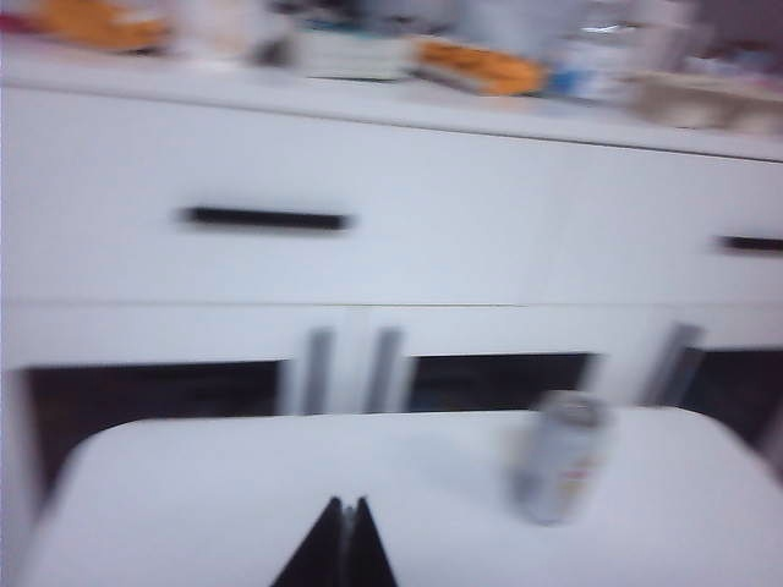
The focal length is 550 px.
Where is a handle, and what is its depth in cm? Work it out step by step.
Location: (229, 217)
Opposite edges: (185, 214), (347, 222)
Span in the image = sqrt((347 - 185)^2 + (222 - 214)^2) = 162 px
Real span: about 14.8 cm
Depth = focal length * real span / span in the image = 550 * 14.8 / 162 = 50.2 cm
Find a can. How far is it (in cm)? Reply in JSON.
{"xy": [569, 433], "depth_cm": 46.3}
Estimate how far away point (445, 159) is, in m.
0.539
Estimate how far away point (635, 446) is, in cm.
63.6
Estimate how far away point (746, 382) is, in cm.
82.8
